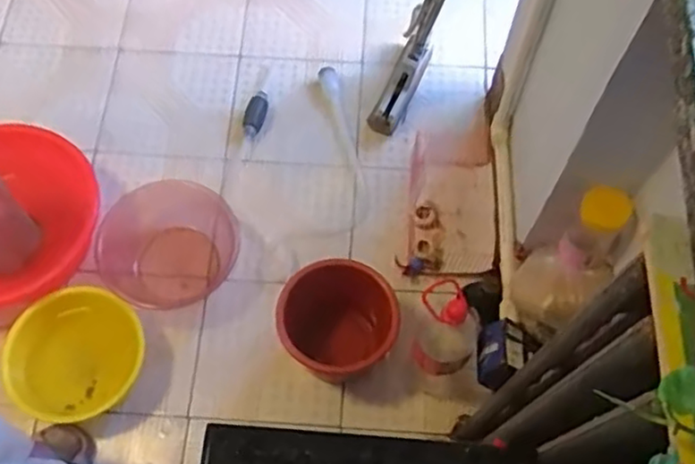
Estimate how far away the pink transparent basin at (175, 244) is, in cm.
134.4
